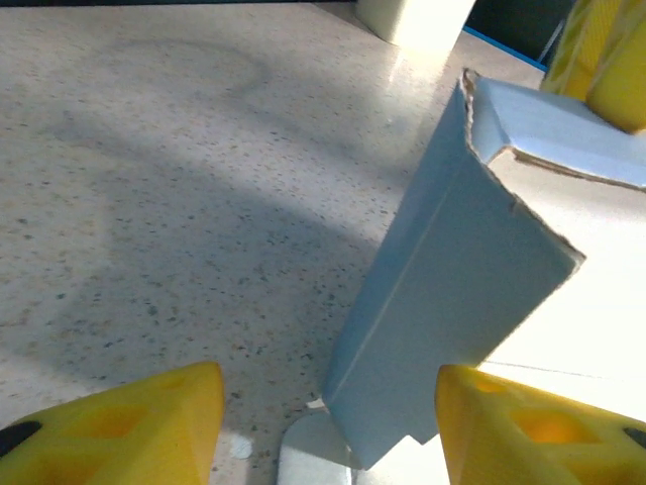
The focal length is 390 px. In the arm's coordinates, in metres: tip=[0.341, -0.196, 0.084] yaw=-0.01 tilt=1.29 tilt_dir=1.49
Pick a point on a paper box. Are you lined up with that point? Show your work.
Paper box: pixel (454, 283)
Spot straight below the gripper: (283, 476)
Offset right in the picture ≈ 0.022 m
Offset up in the picture ≈ 0.013 m
Picture right, in the arm's axes = (cos(yaw), sin(yaw)) = (cos(-0.01), sin(-0.01)) = (1.000, -0.010)
Picture up, in the arm's axes = (-sin(yaw), cos(yaw)) = (0.010, 1.000)
Move = offset right × picture right + offset up × picture up = 0.022 × (1.000, -0.010) + 0.013 × (0.010, 1.000) = (0.022, 0.013) m
New position = tip + move = (0.341, -0.196) + (0.022, 0.013) = (0.363, -0.183) m
Length of the move = √(0.022² + 0.013²) = 0.026 m
Lined up (within 0.02 m)? 0.026 ≥ 0.02, so no
